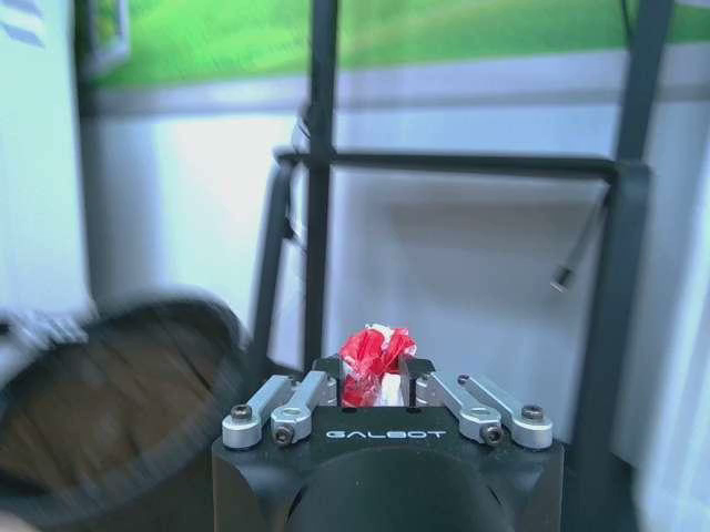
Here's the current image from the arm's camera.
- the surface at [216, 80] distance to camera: 111.1cm
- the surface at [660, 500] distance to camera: 62.5cm
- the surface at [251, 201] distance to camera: 111.6cm
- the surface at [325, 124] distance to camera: 82.3cm
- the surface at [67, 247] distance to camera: 104.3cm
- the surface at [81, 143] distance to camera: 140.8cm
